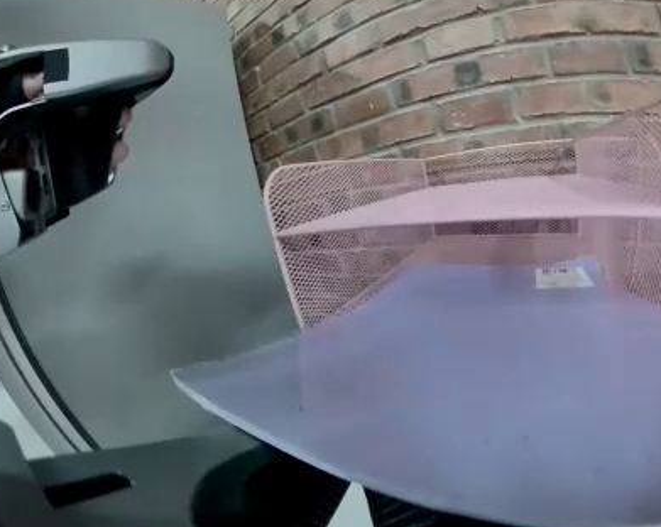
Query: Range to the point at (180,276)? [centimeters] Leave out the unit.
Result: 41.7
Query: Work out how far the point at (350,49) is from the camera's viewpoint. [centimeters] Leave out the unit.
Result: 38.5
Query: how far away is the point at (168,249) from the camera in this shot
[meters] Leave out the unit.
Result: 0.400
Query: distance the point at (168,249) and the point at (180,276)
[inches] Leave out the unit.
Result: 2.0
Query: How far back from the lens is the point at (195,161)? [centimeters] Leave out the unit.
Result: 43.3
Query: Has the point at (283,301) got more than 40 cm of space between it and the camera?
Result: Yes.
